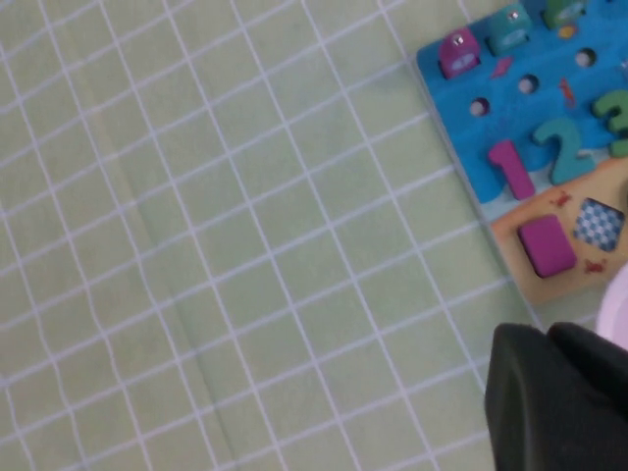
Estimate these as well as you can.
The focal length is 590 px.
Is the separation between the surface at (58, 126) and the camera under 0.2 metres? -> No
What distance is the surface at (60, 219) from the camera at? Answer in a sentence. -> I'd estimate 0.47 metres.
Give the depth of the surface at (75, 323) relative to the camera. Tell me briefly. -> About 0.46 metres.
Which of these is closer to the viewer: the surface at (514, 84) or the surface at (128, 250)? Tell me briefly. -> The surface at (514, 84), it seems.
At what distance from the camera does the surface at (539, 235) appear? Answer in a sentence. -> It's about 0.36 metres away.
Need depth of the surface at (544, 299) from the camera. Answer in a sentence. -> It's about 0.37 metres away.
